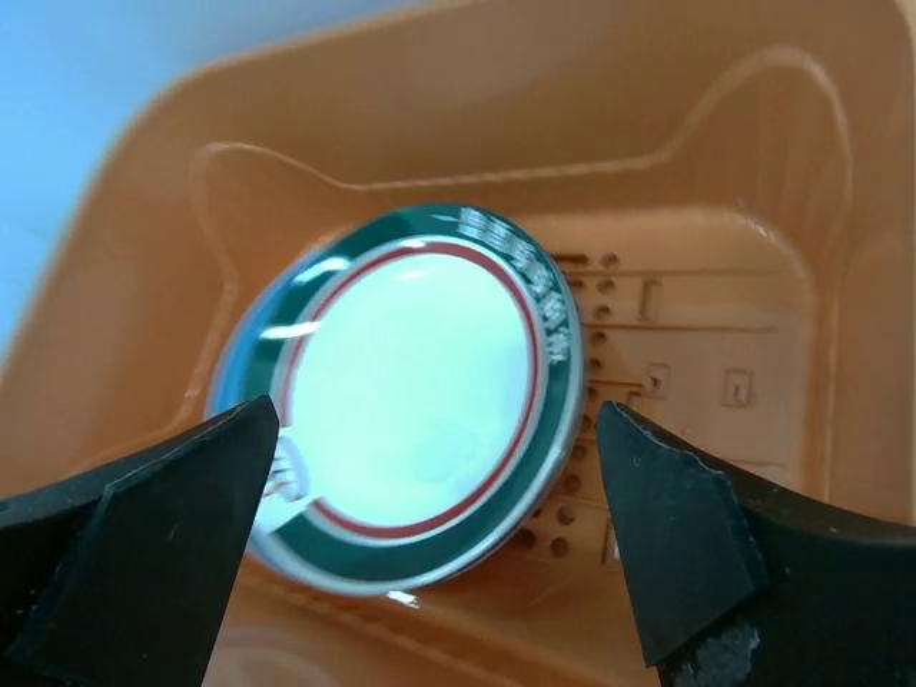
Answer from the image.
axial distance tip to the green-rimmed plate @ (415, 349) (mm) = 107
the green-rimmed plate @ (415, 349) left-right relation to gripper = left
